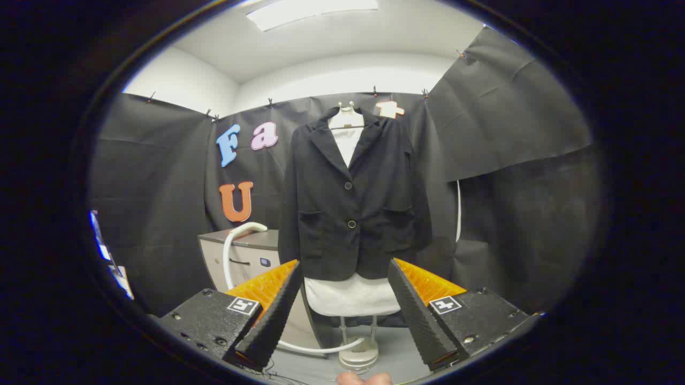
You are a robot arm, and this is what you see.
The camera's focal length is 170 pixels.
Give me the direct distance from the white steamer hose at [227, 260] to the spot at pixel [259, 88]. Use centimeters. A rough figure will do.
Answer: I'd say 169 cm.
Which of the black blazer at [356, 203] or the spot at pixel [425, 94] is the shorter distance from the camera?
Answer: It's the black blazer at [356, 203].
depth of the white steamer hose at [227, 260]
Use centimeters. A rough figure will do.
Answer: It's 45 cm away.
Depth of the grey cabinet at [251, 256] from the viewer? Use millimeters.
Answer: That's 510 mm.
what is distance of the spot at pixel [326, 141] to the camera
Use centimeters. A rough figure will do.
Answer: It's roughly 54 cm from the lens.
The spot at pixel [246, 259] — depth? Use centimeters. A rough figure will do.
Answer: Roughly 51 cm.
